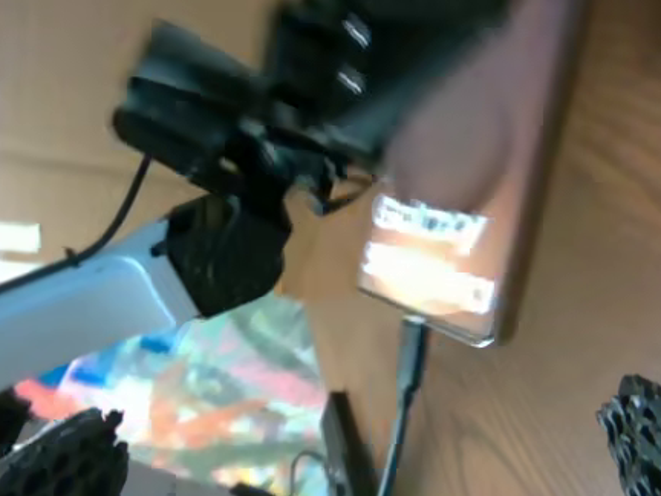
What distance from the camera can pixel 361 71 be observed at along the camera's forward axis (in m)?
0.199

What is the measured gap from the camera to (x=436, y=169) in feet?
0.606

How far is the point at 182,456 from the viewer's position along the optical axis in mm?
1160

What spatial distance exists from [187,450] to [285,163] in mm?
1064

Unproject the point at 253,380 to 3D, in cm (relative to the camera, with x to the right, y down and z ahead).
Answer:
(-16.9, 29.2, 109.5)

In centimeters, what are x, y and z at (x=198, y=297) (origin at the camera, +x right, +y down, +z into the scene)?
(-8.4, 3.2, 31.9)

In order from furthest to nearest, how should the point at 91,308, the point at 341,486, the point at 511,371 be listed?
the point at 341,486, the point at 511,371, the point at 91,308

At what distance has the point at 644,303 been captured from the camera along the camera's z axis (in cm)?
24.2

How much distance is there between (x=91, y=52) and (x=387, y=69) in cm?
70.8

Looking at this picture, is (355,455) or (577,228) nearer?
(577,228)

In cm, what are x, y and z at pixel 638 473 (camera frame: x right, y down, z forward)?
(5.2, 3.8, 8.2)

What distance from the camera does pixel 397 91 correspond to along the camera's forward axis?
185 mm

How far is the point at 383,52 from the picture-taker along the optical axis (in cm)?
19.4

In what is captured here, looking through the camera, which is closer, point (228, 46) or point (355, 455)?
point (355, 455)

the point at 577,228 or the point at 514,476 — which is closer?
the point at 577,228

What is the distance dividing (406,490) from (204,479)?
888 millimetres

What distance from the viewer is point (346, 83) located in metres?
0.202

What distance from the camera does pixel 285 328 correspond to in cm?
105.0

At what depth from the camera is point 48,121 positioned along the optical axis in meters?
0.780

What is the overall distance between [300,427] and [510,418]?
917 millimetres

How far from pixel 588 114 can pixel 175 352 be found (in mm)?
927

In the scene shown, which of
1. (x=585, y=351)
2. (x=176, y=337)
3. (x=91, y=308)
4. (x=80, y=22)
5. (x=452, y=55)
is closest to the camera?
(x=452, y=55)

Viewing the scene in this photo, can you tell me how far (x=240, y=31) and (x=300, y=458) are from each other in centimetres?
95.4
